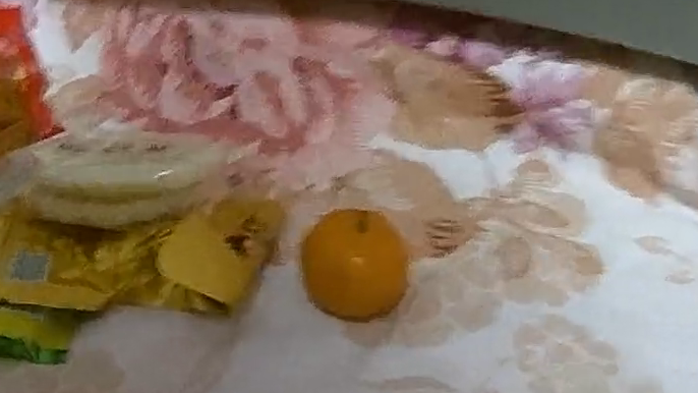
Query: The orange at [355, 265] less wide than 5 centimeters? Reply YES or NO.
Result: YES.
